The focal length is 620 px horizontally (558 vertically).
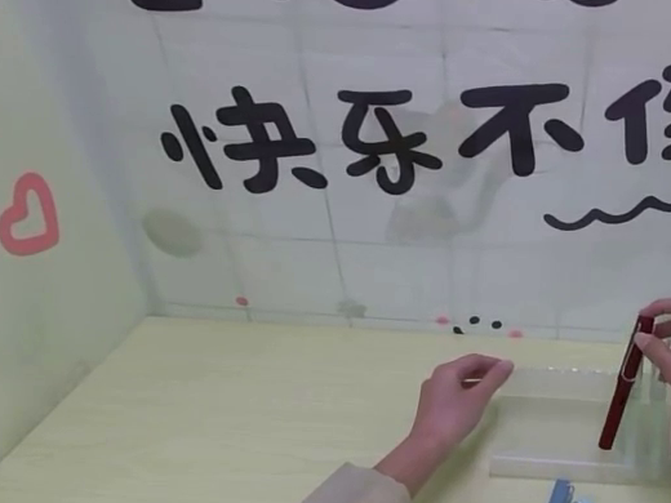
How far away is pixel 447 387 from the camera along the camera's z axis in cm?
51.0

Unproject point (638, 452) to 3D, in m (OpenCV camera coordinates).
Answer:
(0.256, 0.196, 0.491)

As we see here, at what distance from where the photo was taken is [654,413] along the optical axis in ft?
1.616

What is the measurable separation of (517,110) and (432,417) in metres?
0.295

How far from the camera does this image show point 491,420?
584mm

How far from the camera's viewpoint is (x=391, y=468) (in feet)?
1.487

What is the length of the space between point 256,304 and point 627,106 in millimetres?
477

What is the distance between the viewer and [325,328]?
2.478 ft

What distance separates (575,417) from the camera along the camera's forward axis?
1.804 ft

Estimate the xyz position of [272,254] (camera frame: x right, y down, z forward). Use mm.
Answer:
(-63, 3, 707)

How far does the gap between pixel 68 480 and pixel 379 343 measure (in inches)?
11.70

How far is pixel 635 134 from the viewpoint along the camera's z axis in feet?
1.639

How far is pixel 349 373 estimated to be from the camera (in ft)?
2.161

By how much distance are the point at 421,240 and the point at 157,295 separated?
337 millimetres

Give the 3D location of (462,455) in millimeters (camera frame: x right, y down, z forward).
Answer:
(113, 205, 554)

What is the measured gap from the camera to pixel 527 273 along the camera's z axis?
0.634 meters
